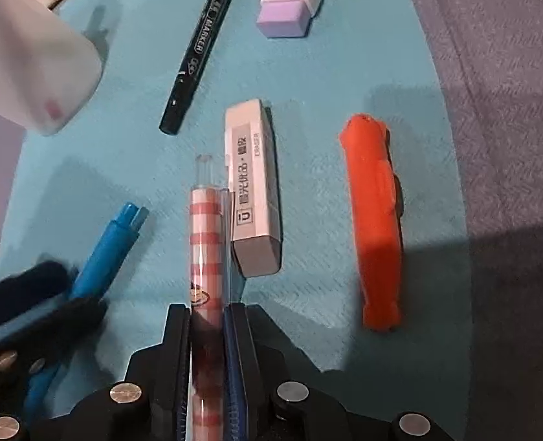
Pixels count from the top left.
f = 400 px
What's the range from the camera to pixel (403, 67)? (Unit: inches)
approx. 5.3 inches
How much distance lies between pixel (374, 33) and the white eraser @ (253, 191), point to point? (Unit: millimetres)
approx. 81 millimetres
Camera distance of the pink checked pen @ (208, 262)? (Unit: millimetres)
approx. 124 millimetres
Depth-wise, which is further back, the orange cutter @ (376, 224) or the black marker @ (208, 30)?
the black marker
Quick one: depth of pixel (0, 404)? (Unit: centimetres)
approx. 10.1 centimetres
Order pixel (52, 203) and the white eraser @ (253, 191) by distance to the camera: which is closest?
the white eraser @ (253, 191)
